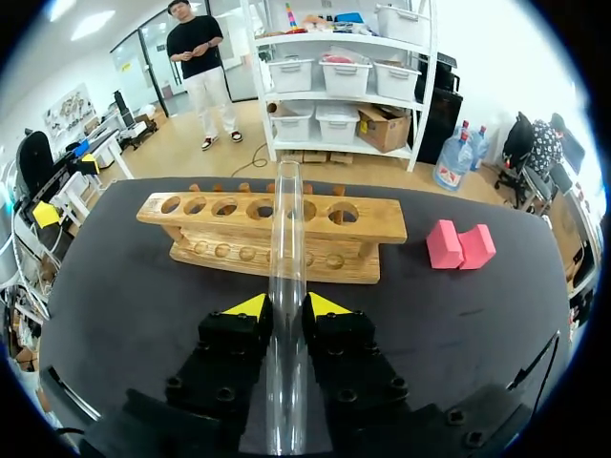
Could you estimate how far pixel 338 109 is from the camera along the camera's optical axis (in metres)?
1.317

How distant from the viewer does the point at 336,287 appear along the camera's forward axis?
0.621 feet

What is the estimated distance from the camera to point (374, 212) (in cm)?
13.5

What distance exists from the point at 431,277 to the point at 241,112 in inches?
116.85

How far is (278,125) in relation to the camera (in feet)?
4.520

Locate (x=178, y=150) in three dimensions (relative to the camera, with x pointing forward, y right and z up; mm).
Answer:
(2040, -1390, 871)

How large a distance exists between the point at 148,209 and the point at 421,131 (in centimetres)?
156.7

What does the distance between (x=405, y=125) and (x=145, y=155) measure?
10.028 ft

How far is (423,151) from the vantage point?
4.532 feet

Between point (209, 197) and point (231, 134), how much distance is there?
6.722 feet

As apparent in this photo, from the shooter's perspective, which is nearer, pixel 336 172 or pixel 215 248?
pixel 215 248

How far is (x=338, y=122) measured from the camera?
1.248 meters

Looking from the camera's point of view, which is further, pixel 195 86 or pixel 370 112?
pixel 195 86

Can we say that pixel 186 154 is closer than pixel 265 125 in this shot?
No

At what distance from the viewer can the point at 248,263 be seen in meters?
0.199

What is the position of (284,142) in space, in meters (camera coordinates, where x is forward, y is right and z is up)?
(1.489, -0.073, 0.622)

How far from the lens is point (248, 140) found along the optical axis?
6.279 ft

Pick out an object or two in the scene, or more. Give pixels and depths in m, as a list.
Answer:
- tube (287, 239): 0.118 m
- pink block (458, 244): 0.161 m
